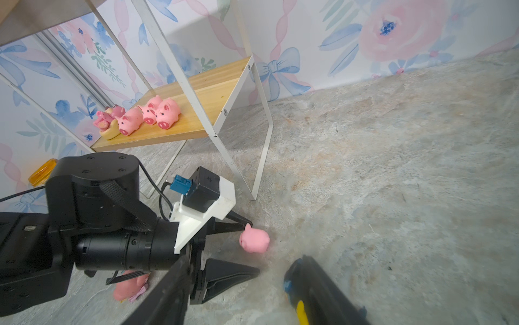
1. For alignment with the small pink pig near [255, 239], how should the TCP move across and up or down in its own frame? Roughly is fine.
Shift 1 cm right and 12 cm down.
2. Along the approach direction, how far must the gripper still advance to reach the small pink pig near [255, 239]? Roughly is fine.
Looks like 12 cm.
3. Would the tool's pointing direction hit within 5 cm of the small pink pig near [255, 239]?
No
